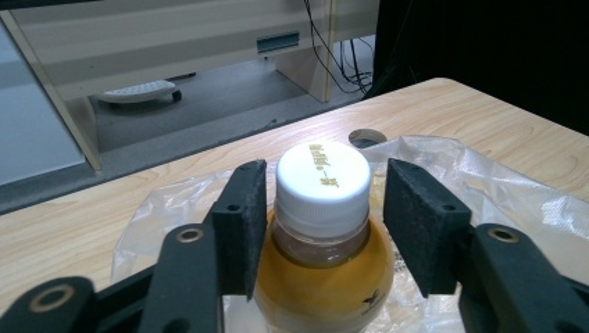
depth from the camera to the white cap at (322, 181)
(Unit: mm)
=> 88 mm.
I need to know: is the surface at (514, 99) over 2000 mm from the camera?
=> Nope.
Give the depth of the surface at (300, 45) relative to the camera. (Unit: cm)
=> 144.1 cm.
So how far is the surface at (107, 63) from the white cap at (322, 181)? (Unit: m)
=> 1.288 m.
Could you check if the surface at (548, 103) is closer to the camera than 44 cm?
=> Nope.
